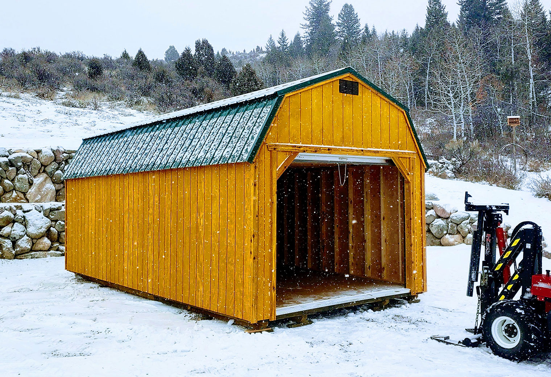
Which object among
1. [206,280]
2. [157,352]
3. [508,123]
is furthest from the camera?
[508,123]

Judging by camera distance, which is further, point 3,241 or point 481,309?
point 3,241

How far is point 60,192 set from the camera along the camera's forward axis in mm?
13508

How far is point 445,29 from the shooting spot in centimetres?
3450

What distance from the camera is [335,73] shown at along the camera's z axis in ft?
22.0

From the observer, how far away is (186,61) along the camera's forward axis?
28.6 metres

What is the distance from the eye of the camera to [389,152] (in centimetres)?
730

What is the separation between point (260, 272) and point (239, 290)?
383mm

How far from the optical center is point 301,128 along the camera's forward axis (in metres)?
6.37

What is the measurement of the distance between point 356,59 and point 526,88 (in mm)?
13468

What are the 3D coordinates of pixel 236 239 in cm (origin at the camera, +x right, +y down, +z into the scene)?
(-49, 64, 604)

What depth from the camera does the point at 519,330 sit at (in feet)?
15.7

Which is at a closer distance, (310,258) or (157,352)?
(157,352)

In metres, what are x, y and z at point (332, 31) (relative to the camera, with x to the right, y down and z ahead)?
(6.57, -17.96, 54.12)

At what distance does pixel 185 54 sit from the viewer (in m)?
28.9

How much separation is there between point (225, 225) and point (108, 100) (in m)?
18.8

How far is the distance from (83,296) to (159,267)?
1798 mm

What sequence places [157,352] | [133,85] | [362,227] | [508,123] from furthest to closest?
[133,85]
[508,123]
[362,227]
[157,352]

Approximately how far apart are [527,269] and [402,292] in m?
2.57

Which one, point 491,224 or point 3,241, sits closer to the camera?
point 491,224

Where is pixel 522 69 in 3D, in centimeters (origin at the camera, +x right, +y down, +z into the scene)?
(1466, -710, 2814)

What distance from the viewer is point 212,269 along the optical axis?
6.43 metres

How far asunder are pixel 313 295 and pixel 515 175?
1250 cm
